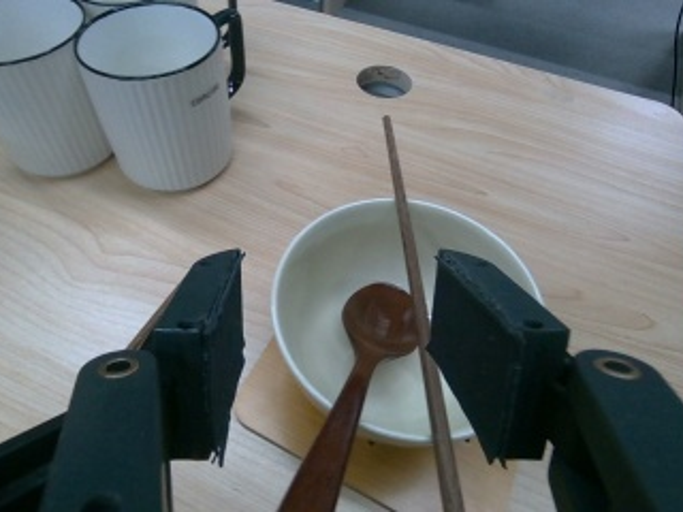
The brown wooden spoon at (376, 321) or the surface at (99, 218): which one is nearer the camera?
Between the brown wooden spoon at (376, 321) and the surface at (99, 218), the one that comes first in depth is the brown wooden spoon at (376, 321).

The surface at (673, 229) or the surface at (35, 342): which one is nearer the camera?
Between the surface at (673, 229) and the surface at (35, 342), the one that comes first in depth is the surface at (35, 342).

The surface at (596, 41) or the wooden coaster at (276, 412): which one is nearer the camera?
Between the surface at (596, 41) and the wooden coaster at (276, 412), the one that comes first in depth is the wooden coaster at (276, 412).

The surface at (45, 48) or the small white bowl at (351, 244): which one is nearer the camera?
Between the surface at (45, 48) and the small white bowl at (351, 244), the one that comes first in depth is the small white bowl at (351, 244).

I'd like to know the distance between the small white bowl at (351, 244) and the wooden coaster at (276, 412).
The 3D distance between the small white bowl at (351, 244) and the wooden coaster at (276, 412) comes to 9.6 cm.

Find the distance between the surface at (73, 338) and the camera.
In this image, the depth of the surface at (73, 338) is roughly 25.3 cm.

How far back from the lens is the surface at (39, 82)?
The camera sees the surface at (39, 82) at a depth of 25.9 cm.

